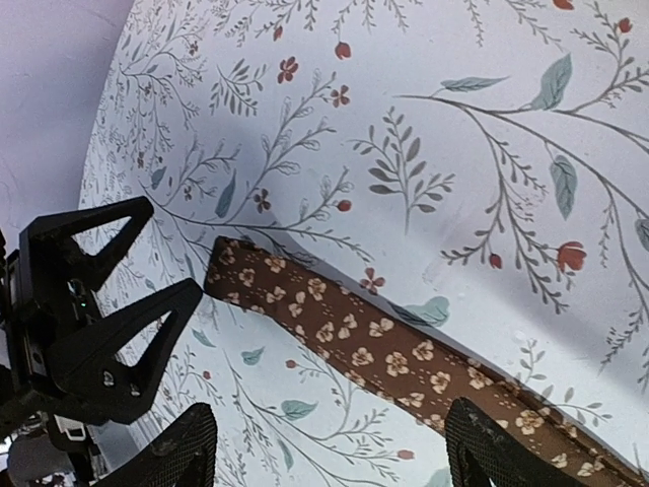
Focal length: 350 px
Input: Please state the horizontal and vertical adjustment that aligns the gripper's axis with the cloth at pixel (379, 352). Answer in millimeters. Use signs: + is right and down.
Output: 23, 21
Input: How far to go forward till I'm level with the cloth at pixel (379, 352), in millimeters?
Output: 51
